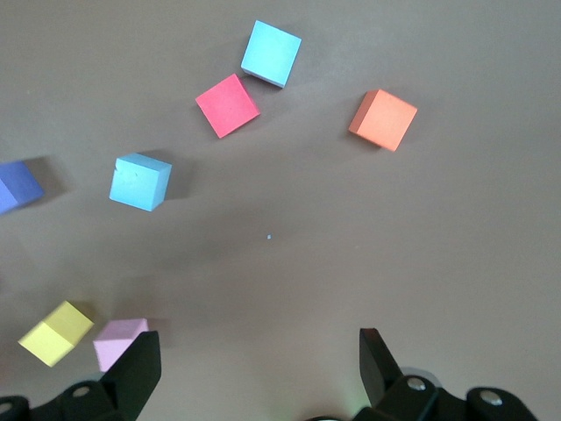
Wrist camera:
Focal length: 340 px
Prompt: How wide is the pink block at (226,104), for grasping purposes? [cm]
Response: about 6.3 cm

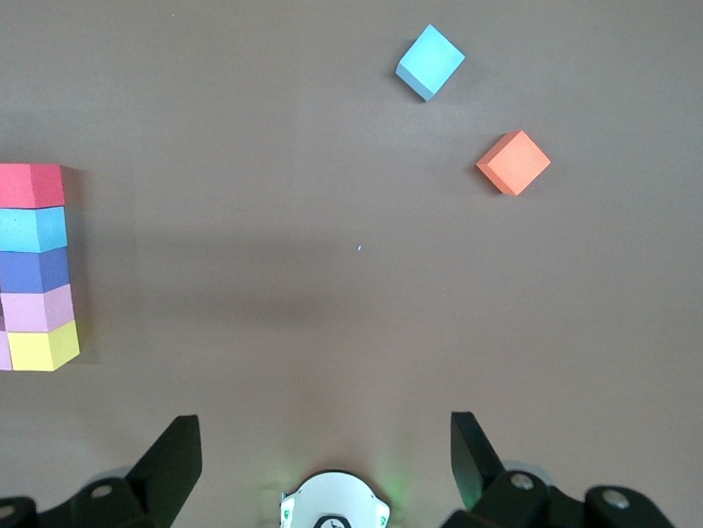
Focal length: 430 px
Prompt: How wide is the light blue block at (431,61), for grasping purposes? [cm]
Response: about 6.0 cm

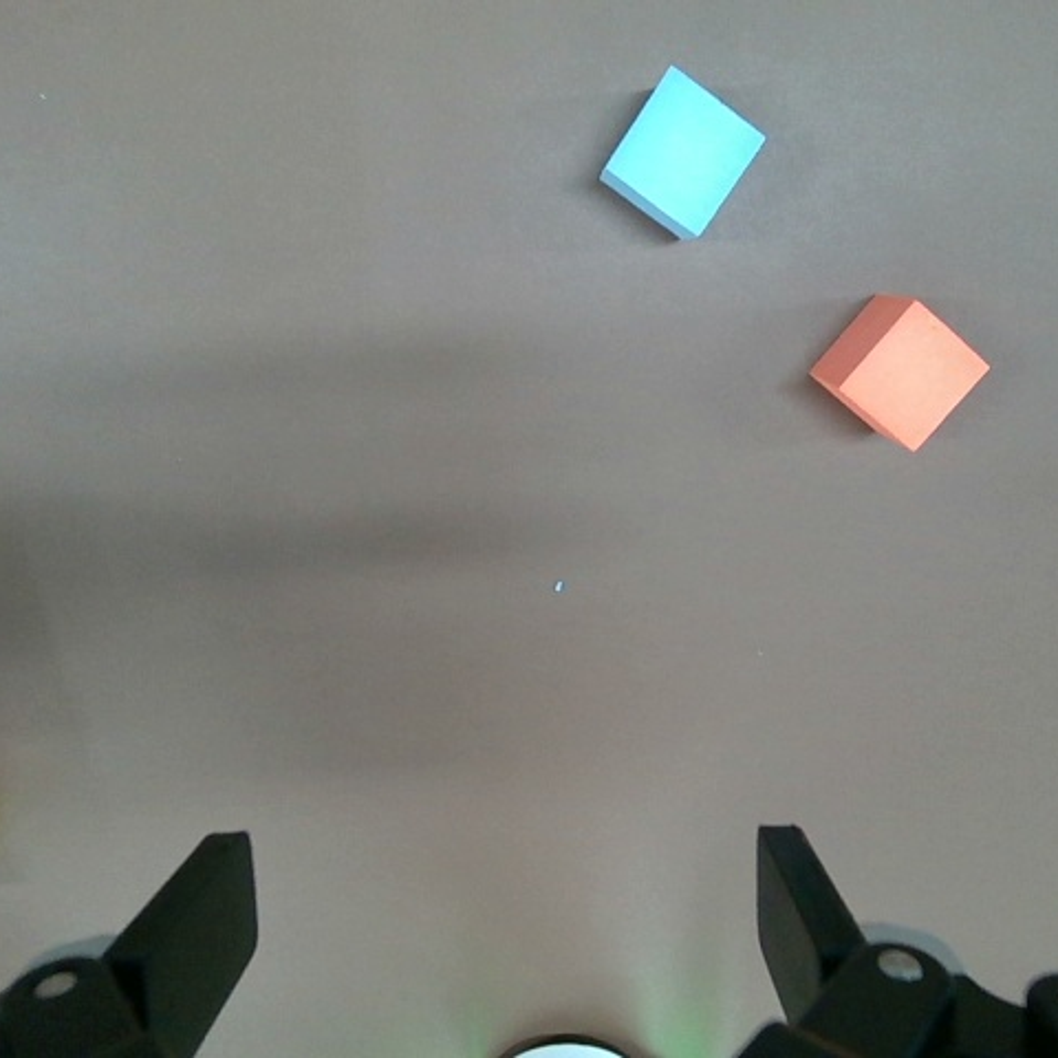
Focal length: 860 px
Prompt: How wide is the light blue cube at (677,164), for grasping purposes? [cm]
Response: about 6.0 cm

